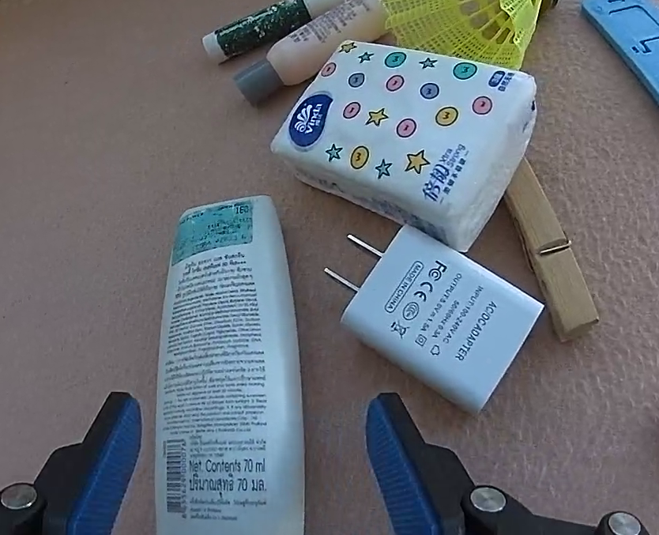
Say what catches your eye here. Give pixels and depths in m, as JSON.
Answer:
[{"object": "shuttlecock", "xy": [471, 1], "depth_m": 0.168}, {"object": "clothespin", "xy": [554, 266], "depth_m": 0.133}, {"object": "tube", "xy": [230, 408], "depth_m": 0.129}, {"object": "pink desk", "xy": [60, 171], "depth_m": 0.232}, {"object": "adapter", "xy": [439, 329], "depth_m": 0.125}, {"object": "tissue pack", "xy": [408, 132], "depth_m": 0.134}]

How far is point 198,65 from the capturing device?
0.743 feet

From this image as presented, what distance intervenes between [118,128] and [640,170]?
237 mm

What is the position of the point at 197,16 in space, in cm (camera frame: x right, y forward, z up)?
(-7.1, 24.5, 14.5)

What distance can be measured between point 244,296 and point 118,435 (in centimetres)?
6.1

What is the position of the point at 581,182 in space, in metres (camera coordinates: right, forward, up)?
(0.087, 0.150, 0.029)

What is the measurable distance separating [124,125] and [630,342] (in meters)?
0.241

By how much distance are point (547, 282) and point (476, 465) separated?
56mm

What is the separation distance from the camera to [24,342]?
19.6 cm

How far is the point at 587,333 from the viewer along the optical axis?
0.134 meters

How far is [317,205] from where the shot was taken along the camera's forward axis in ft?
0.577

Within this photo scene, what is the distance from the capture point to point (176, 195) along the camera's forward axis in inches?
7.79

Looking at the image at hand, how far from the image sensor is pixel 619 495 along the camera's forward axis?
0.113 metres

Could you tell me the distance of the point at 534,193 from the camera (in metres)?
0.142

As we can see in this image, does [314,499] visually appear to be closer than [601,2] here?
Yes

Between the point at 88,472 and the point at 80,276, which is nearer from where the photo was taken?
the point at 88,472

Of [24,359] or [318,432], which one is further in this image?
[24,359]

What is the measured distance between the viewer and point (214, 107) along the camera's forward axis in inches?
8.28
